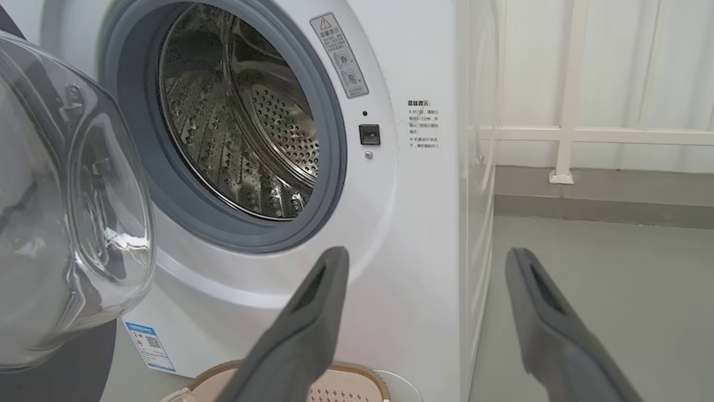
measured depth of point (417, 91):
37.6 centimetres
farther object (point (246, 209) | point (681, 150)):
point (681, 150)
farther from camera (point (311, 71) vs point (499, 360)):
point (499, 360)
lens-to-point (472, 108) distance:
43.5 centimetres
